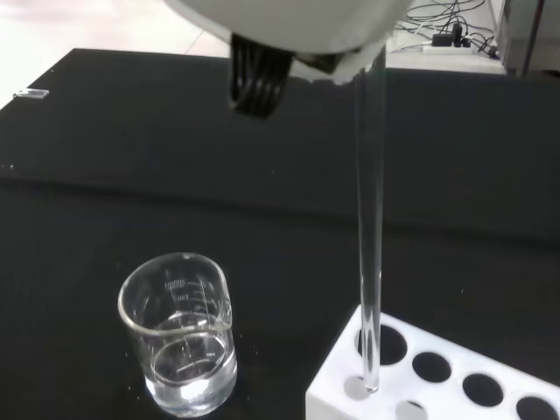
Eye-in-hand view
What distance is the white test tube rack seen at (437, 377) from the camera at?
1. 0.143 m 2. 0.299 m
2

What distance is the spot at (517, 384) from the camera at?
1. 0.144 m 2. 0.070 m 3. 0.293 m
3

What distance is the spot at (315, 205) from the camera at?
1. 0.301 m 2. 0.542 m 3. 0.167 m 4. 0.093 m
2

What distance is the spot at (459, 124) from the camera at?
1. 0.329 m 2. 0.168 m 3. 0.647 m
3

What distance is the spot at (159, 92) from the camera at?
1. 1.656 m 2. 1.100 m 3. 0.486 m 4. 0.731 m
4

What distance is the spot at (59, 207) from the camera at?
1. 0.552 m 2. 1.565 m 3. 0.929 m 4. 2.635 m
1

